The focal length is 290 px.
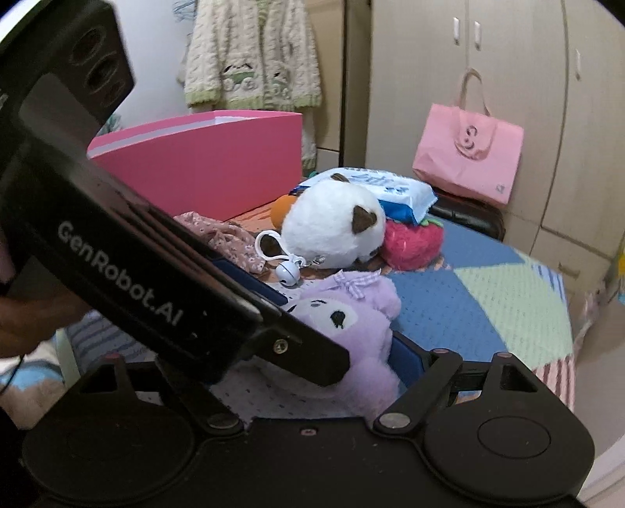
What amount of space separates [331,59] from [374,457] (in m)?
1.343

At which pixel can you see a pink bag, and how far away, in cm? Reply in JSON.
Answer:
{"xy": [468, 160], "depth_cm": 71.6}

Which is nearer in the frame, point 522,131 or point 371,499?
point 371,499

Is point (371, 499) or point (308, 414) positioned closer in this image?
point (371, 499)

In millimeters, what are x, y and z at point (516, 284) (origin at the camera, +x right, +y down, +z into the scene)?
(205, 13, 233)

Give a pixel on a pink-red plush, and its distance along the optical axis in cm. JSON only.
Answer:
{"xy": [414, 244], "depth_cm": 22.7}

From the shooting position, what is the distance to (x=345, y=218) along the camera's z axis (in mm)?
198

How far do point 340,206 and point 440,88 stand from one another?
898 millimetres

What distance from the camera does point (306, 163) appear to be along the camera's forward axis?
1.298 metres

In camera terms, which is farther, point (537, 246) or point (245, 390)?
point (537, 246)

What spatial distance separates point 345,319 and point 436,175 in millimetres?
807

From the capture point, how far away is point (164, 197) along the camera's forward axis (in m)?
0.243

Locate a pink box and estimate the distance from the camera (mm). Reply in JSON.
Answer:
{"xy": [219, 163], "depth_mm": 278}

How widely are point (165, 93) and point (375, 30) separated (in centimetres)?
111.6

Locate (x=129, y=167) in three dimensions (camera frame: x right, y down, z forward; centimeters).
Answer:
(-15.1, -8.8, 20.1)

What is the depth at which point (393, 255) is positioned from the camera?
0.767 ft

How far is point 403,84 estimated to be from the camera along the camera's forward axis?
824 mm

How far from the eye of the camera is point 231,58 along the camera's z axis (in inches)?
31.83

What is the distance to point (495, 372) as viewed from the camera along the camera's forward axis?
0.233ft

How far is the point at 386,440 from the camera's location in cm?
5.0
